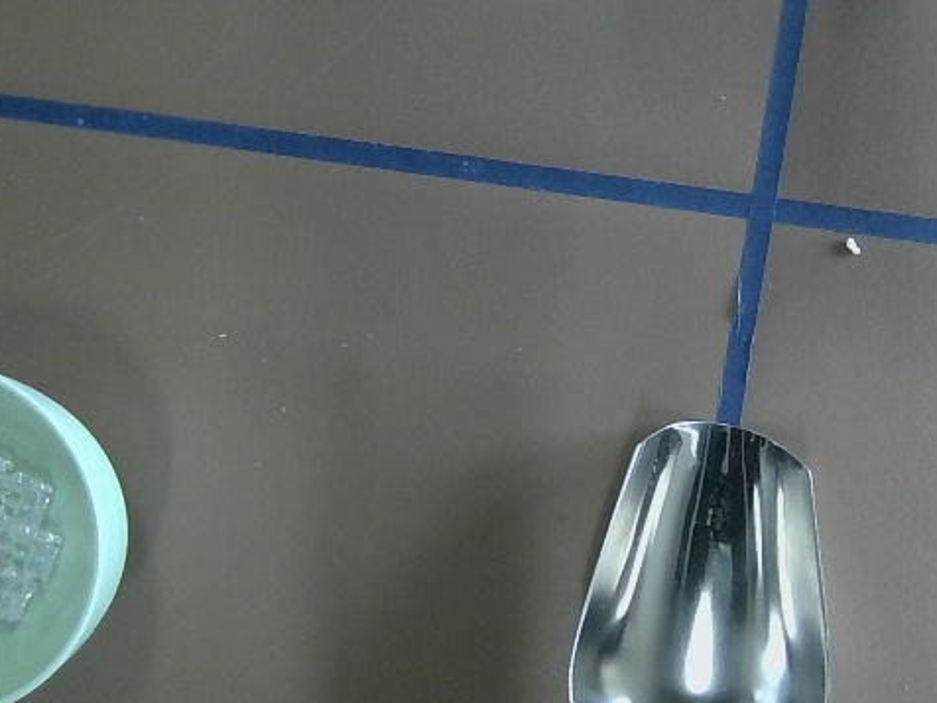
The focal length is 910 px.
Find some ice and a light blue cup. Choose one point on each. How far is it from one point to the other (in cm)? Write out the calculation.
Ice: pixel (4, 544), depth ≈ 37.1 cm
Light blue cup: pixel (4, 662), depth ≈ 36.3 cm
Gap in the image plane ≈ 4.7 cm
Depth gap = 37.1 − 36.3 = 0.8 cm
Total distance = √(gap in the image plane² + depth gap²) = √(4.7² + 0.8²) = 4.8 cm
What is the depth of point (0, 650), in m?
0.365
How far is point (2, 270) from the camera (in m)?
0.386
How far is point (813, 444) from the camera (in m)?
0.370
